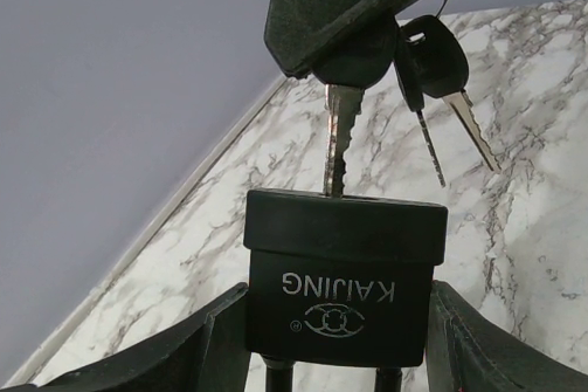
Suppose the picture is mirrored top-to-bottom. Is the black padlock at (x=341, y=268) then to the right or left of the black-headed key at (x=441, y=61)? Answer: left
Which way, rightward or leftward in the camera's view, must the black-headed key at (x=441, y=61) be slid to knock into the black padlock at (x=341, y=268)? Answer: leftward
